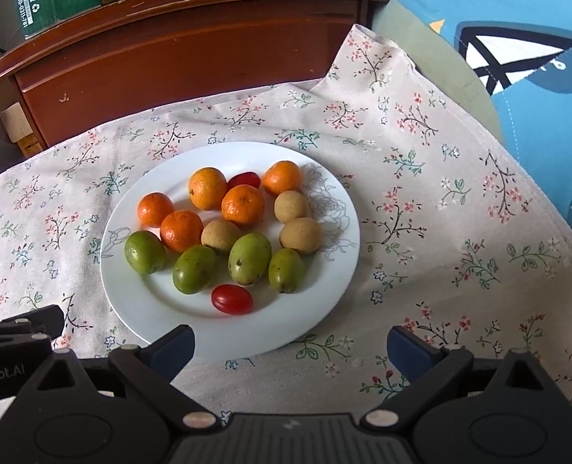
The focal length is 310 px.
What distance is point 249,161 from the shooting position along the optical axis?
285 mm

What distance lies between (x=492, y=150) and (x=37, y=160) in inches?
20.33

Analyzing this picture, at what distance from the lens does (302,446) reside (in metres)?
0.047

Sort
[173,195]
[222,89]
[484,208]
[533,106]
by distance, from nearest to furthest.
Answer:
1. [533,106]
2. [484,208]
3. [173,195]
4. [222,89]

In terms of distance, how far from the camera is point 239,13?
0.916 ft

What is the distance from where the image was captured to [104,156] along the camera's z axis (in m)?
0.314

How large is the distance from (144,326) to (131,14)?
0.303 meters

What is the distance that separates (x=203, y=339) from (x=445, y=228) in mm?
215

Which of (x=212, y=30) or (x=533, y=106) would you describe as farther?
(x=212, y=30)

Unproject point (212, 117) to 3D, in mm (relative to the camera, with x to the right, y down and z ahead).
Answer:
(-88, -138, 348)

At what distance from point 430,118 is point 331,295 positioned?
0.608ft

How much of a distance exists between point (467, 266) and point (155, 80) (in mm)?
386

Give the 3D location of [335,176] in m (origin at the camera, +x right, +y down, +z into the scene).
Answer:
(0.046, -0.053, 0.289)

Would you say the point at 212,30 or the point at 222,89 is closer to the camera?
the point at 212,30

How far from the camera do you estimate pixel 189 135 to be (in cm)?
31.8

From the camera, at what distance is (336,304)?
0.206 meters

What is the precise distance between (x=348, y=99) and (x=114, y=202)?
294 millimetres

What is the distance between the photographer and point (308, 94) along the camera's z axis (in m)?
0.353

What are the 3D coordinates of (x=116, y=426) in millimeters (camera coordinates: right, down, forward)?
(-34, 38, 46)

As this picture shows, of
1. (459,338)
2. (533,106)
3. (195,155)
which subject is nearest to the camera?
(533,106)

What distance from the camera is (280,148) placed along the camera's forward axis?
11.38 inches

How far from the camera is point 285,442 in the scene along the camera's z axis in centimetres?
4.8

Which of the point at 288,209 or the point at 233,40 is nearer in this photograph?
the point at 288,209
